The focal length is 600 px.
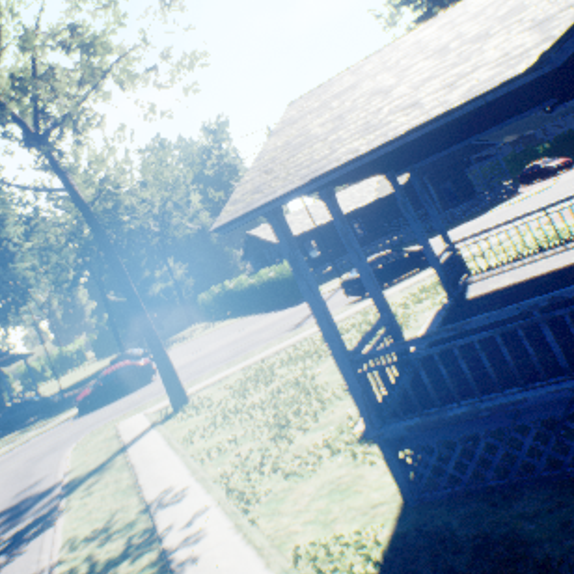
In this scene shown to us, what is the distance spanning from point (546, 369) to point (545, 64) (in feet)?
13.3

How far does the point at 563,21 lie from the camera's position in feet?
23.5

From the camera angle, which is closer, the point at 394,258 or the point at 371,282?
the point at 371,282

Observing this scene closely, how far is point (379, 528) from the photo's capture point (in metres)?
8.67

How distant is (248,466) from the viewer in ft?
43.2

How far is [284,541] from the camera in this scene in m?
9.34

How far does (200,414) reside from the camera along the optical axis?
20.3m

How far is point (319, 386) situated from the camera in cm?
1714

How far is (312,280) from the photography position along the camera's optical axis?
8759 millimetres

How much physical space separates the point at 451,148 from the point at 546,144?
2037 inches

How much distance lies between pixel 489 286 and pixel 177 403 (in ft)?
40.6

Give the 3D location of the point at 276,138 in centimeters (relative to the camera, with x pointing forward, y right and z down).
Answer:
(1097, -23, -279)

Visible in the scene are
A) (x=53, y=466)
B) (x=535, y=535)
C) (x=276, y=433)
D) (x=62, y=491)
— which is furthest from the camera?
(x=53, y=466)

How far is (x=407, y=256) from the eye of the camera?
3125cm

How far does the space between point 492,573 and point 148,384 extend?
29.1 m

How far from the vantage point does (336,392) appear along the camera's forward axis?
52.7 ft

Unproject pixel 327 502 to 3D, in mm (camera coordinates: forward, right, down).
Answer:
(10054, 504, 3243)

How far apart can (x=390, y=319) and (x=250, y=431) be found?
6275 millimetres

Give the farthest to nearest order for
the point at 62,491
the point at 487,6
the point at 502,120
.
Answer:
the point at 62,491, the point at 502,120, the point at 487,6

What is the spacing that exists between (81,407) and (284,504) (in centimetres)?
2571

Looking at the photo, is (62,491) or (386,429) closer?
(386,429)

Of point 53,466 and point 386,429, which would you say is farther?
point 53,466

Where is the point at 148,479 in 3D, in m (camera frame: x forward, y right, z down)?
(14.90, -3.47, 4.60)
